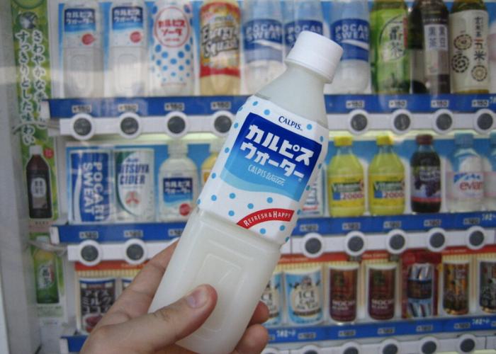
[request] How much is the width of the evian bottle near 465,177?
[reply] I'd say 74 mm.
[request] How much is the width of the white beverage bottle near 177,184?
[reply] I'd say 75 mm.
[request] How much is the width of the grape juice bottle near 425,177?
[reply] I'd say 59 mm.
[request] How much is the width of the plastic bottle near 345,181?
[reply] I'd say 69 mm.
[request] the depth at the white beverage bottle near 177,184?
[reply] I'd estimate 1258 mm.
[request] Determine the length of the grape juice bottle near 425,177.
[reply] That's around 154 mm.
